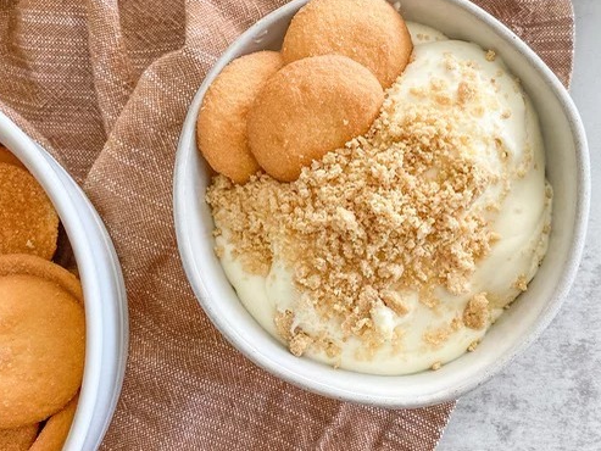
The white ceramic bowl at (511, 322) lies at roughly 381 mm from the camera.
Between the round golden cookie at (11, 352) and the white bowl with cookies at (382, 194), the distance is 111 mm.
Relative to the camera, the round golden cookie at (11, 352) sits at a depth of 368 mm.
